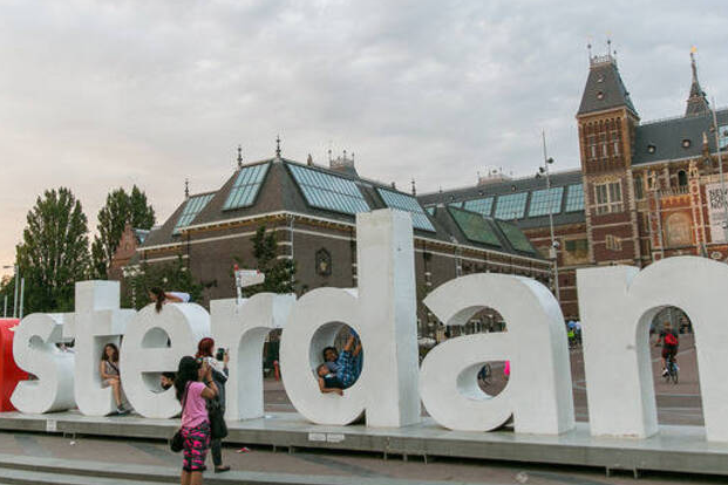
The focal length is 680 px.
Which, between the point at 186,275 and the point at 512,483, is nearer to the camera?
the point at 512,483

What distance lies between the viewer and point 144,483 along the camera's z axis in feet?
30.9

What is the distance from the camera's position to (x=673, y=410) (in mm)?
15012

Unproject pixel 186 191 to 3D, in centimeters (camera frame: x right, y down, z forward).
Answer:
(-1299, -376, 4984)

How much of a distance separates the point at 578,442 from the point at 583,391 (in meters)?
12.1

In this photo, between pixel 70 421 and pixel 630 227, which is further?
pixel 630 227

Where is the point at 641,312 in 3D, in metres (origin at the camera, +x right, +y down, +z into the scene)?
(3.66, 0.91, 9.13)

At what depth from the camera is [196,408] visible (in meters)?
8.08

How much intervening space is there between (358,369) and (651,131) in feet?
225

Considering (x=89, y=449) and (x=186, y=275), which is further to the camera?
(x=186, y=275)

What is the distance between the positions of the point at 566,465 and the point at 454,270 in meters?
41.7

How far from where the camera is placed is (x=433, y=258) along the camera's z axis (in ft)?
157

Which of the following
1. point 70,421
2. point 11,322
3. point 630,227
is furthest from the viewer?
point 630,227

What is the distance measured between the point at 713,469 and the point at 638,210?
66.8m

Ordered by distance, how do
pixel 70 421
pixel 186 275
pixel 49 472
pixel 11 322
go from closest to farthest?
pixel 49 472 → pixel 70 421 → pixel 11 322 → pixel 186 275

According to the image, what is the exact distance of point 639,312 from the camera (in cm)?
913

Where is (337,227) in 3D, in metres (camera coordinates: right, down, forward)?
(-1.63, -0.90, 41.04)

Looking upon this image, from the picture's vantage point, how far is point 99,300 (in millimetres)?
13823

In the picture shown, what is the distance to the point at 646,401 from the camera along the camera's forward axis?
9164 millimetres

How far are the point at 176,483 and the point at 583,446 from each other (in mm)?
5351

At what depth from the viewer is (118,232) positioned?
2423 inches

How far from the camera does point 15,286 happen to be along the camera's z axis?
53.7 meters

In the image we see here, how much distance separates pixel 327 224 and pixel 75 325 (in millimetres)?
26570
